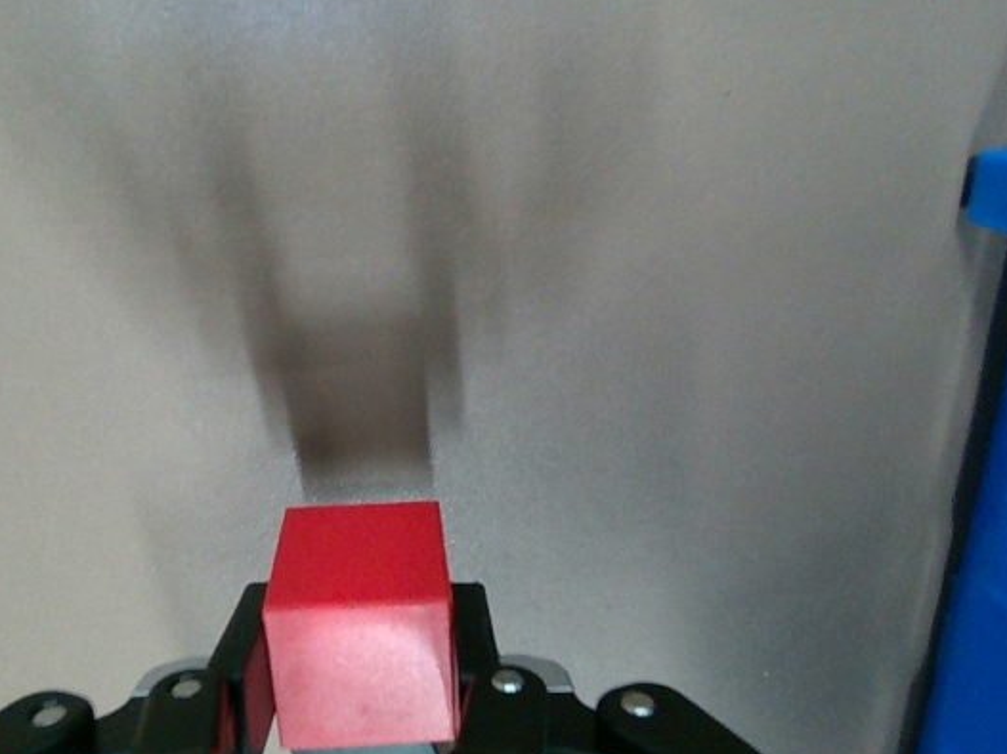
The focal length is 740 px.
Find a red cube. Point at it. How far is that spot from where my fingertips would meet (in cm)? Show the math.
Where the fingertips would meet: pixel (364, 621), depth ≈ 16.4 cm
Red cube: pixel (360, 611), depth ≈ 13.2 cm
Ahead = object depth − fingertip depth = 13.2 − 16.4 = -3.2 cm
Right of the fingertips ≈ 0.1 cm
Down from the fingertips ≈ -1.3 cm
Distance = √(ahead² + right² + down²) = √((-3.2)² + 0.1² + (-1.3)²) = 3.5 cm
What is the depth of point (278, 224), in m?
0.171
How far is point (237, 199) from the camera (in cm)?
16.8
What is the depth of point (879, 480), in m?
0.208
